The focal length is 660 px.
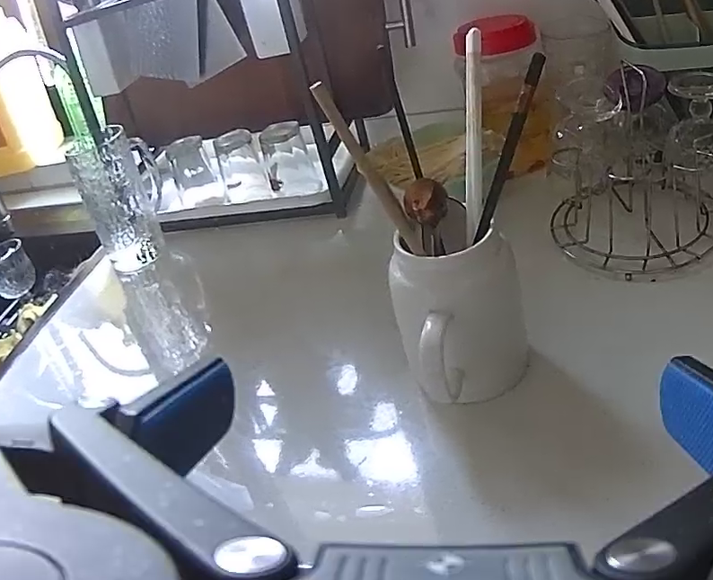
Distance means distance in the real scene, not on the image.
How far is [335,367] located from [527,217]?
0.865 ft

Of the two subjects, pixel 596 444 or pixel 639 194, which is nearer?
pixel 596 444

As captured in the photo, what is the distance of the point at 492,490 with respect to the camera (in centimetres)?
41.2

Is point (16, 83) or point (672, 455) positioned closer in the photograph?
point (672, 455)

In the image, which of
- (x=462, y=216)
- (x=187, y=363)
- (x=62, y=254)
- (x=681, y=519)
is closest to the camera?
(x=681, y=519)

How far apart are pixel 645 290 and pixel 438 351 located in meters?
0.220

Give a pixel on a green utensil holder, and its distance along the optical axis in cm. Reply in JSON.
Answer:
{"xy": [685, 26], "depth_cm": 60.9}

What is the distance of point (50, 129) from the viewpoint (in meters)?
1.120

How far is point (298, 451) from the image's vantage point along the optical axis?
19.08 inches

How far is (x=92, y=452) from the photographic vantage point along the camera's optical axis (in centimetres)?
8.0

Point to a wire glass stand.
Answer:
[638,206]

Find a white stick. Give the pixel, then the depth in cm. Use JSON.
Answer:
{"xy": [473, 138], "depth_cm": 43.8}

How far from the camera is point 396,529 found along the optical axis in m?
0.407

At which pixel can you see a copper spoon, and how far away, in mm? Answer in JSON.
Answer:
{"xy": [425, 206], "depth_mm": 434}

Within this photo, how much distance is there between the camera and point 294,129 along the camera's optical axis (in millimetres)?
780

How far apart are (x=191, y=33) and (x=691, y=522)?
72.5cm

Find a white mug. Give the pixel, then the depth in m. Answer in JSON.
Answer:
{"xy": [459, 318], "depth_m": 0.429}

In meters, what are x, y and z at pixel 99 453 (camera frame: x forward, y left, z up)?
(0.080, 0.034, -0.022)

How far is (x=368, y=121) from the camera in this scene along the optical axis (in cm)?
87.4

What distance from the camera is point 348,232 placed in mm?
732

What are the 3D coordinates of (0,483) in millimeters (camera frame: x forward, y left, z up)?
(71, 44, -25)

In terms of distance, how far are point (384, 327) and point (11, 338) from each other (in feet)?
1.955
